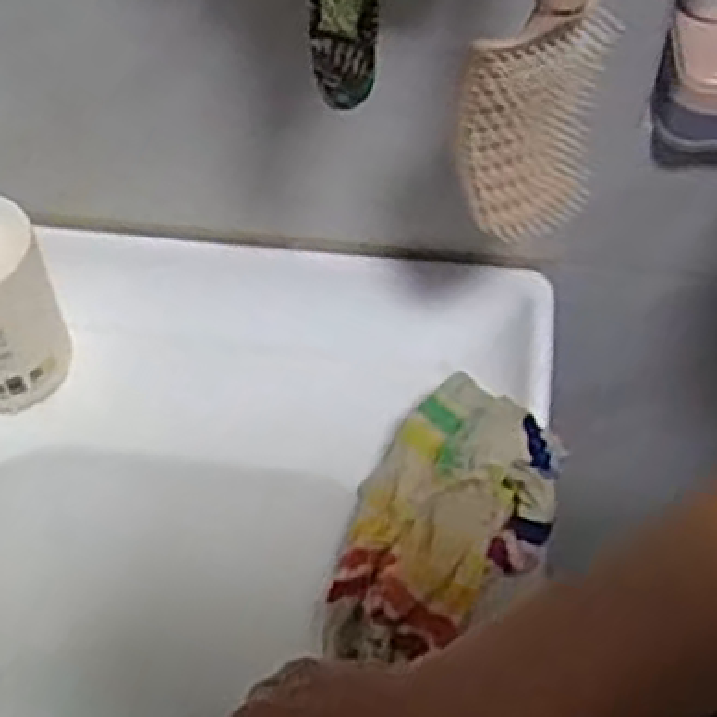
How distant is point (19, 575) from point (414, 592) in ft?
0.802

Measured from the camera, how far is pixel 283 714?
40.2 cm

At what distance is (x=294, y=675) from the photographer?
1.398ft

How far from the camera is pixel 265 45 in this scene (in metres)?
0.641

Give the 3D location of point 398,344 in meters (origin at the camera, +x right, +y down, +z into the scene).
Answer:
(0.026, -0.009, 0.752)

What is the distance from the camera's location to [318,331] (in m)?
0.756

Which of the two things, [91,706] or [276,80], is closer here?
[276,80]

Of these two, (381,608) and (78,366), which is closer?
(381,608)

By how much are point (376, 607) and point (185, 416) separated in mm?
177

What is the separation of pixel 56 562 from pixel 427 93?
0.362 m

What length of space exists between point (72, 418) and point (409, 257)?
239 mm

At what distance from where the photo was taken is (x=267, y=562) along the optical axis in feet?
2.418

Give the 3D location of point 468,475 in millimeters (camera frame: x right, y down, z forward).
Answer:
(61, 64, 641)

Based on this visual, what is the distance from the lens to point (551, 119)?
1.782ft

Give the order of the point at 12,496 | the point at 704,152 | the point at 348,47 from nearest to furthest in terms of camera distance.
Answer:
the point at 348,47 < the point at 704,152 < the point at 12,496

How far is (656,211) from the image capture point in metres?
0.702

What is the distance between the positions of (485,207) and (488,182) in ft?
0.052

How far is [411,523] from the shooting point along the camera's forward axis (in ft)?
2.142

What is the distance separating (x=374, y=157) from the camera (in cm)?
69.6

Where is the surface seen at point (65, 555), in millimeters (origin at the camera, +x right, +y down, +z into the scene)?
(-179, 120, 713)

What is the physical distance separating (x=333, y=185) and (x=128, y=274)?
0.154 meters

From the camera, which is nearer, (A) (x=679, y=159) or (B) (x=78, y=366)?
(A) (x=679, y=159)

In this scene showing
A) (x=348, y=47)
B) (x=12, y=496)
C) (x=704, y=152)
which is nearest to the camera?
(x=348, y=47)
